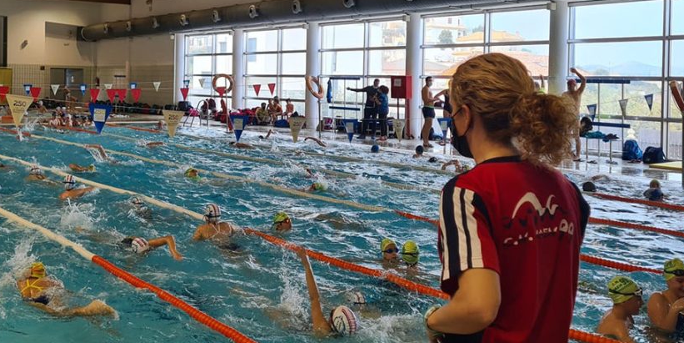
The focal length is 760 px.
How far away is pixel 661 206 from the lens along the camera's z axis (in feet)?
33.9

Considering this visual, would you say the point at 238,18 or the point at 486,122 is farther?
the point at 238,18

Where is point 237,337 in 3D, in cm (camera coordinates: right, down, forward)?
(-67, 107, 485)

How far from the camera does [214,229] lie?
761cm

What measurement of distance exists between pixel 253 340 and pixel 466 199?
3.68 meters

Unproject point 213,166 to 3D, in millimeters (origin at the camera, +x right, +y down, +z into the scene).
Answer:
(-2298, -90, 13489)

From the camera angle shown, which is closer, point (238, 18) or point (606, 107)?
point (606, 107)

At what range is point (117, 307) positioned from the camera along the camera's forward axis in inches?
218

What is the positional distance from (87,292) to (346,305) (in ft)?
6.77

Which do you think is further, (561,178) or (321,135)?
(321,135)

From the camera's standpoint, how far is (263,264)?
6899 millimetres

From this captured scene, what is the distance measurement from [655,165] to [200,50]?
18603mm

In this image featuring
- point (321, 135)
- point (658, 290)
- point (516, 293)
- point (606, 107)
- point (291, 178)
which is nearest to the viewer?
point (516, 293)

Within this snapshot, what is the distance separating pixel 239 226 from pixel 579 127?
6.87 m

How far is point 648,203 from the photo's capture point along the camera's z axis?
1046cm

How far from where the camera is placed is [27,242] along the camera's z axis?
7282 millimetres

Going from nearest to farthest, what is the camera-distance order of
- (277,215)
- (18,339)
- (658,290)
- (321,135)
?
(18,339), (658,290), (277,215), (321,135)

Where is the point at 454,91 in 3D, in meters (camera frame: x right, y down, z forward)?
(0.24, -0.17, 1.63)

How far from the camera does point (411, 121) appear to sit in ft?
64.9

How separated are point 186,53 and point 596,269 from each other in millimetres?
23508

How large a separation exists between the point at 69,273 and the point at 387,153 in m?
9.92

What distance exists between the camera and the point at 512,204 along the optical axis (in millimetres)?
1531

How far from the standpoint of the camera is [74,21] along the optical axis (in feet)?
103
